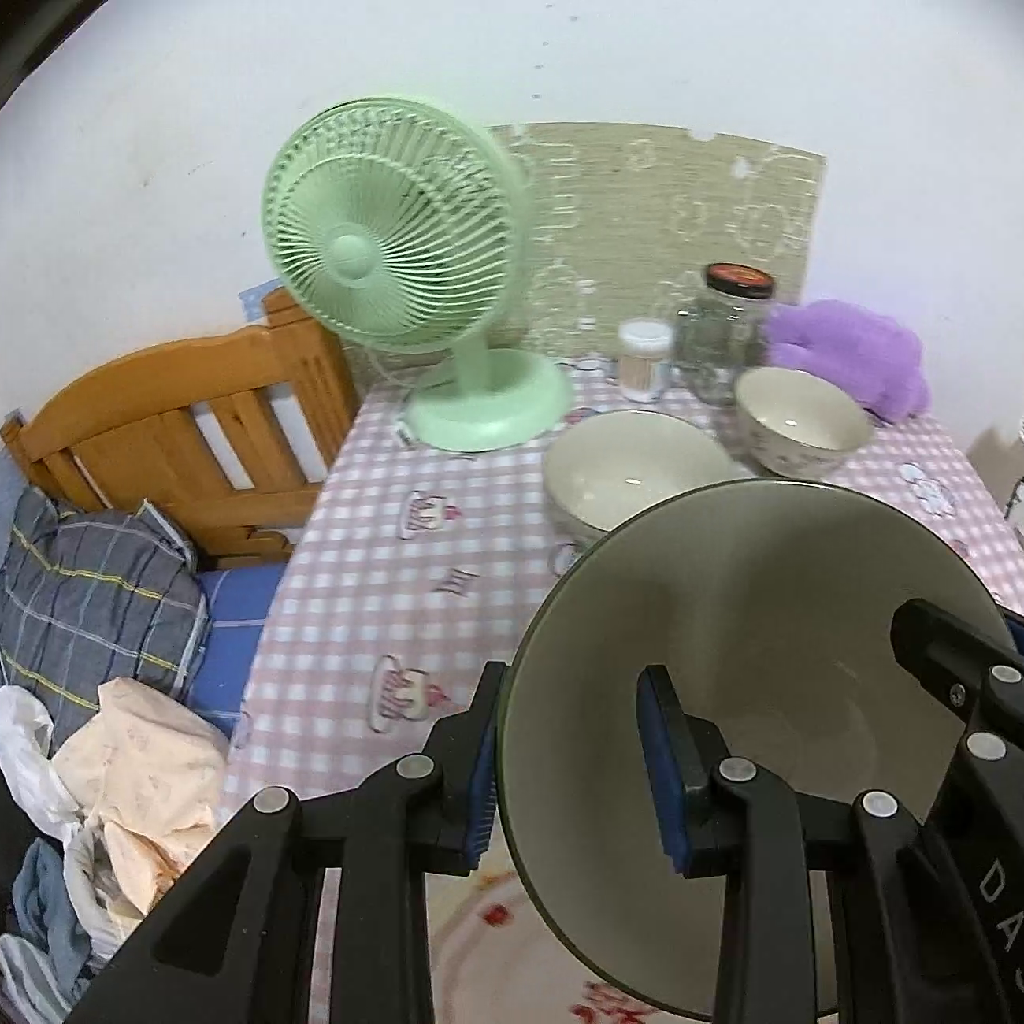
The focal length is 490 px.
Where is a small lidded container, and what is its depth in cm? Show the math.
Position in the image: (645, 358)
Edge pixels: (617, 361), (669, 361)
Size in pixels = 669 - 617 = 52 px
Physical size ~ 5.1 cm
Depth = focal length * physical size / size in pixels = 490 * 5.1 / 52 = 48.1 cm
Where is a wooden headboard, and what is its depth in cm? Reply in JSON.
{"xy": [175, 441], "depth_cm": 57.2}
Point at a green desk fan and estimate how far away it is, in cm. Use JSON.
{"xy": [395, 237], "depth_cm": 24.1}
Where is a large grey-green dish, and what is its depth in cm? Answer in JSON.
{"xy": [765, 631], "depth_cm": 12.6}
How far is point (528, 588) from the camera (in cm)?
34.0
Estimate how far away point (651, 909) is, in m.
0.09
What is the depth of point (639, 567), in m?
0.11
